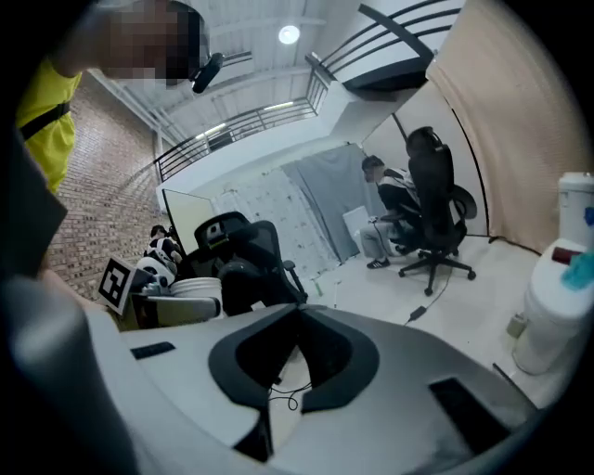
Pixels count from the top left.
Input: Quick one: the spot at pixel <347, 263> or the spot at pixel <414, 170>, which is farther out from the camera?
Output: The spot at pixel <347, 263> sits farther back.
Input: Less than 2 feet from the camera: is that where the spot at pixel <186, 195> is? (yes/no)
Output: No.
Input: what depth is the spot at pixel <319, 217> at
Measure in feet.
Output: I'd estimate 6.6 feet.
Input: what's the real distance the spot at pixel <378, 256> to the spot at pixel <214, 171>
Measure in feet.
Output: ~10.4 feet
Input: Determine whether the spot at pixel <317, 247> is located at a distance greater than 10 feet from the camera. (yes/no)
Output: No.
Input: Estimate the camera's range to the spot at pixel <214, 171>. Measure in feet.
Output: Around 8.1 feet.
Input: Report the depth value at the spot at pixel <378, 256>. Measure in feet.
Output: Around 4.6 feet.
